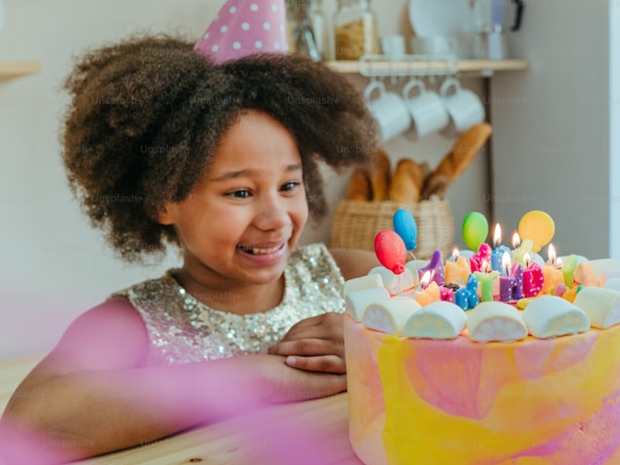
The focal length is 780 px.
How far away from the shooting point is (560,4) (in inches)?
78.2

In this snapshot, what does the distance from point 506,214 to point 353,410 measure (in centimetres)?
170

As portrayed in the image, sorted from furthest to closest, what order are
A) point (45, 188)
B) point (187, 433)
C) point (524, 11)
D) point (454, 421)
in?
point (524, 11) > point (45, 188) > point (187, 433) > point (454, 421)

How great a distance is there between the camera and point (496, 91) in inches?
87.1

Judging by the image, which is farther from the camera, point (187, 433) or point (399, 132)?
point (399, 132)

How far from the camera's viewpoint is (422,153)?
83.3 inches

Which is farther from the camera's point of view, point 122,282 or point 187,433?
point 122,282

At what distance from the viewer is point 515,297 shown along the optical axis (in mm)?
617

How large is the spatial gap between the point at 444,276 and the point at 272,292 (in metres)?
0.34

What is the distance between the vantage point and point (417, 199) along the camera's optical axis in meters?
1.80

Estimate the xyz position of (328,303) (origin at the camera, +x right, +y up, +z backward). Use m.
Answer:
(0.02, -0.09, -1.03)

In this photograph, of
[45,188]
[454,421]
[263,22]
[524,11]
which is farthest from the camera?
[524,11]

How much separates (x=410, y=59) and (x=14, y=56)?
2.89ft

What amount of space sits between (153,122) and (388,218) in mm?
899

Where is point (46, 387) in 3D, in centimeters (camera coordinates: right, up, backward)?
(-25, -15, -77)

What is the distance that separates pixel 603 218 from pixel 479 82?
0.53 m

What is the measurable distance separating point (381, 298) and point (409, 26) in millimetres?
1559

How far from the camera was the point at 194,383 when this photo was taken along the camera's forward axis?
785mm

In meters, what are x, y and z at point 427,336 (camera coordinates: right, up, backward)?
(0.08, -0.07, -0.55)

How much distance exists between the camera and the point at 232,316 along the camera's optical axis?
3.11ft

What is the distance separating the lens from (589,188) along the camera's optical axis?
2.01 metres

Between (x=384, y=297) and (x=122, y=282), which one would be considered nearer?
(x=384, y=297)

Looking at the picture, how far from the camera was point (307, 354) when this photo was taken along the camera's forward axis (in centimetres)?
85
